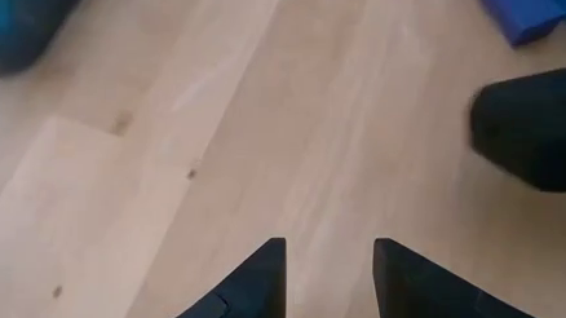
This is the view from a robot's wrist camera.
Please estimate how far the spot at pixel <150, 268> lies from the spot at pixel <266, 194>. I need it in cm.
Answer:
6.5 cm
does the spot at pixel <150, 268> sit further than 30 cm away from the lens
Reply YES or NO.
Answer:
NO
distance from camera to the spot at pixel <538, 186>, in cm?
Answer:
12.7 cm
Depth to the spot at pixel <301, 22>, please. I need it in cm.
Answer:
24.3 cm
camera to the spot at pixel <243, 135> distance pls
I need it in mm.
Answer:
218 mm
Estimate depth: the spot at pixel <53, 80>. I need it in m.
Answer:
0.242 m
